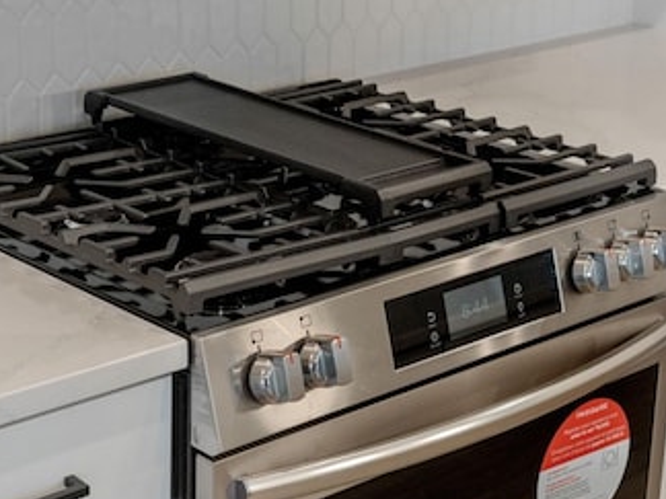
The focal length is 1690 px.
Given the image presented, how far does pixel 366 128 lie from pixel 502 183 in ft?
0.62

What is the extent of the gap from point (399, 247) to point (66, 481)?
45 centimetres

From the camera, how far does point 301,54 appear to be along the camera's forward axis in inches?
98.9

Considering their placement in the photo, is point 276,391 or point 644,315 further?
point 644,315

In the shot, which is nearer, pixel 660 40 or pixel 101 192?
pixel 101 192

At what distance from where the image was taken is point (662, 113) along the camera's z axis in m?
2.49

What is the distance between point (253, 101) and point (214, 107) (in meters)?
0.06

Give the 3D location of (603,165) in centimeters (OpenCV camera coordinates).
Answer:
(34, -11, 212)

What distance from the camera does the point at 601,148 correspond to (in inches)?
90.4

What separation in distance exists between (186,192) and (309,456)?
40 cm

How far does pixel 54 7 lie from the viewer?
217cm

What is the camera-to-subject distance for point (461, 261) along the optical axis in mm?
1835

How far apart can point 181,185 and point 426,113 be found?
492 millimetres

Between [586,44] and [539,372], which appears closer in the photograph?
[539,372]

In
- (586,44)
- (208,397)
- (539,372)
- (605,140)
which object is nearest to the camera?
(208,397)

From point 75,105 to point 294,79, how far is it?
409 mm

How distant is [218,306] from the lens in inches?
66.0

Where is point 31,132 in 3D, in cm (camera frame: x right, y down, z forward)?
(-39, -15, 220)

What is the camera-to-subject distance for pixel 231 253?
1.76 metres

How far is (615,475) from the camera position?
7.06 feet

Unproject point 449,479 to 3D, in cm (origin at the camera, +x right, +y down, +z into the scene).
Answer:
(13, 25, 187)

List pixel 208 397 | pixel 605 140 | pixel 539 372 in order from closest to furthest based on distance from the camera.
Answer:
pixel 208 397 → pixel 539 372 → pixel 605 140

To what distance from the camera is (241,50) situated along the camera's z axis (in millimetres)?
2422
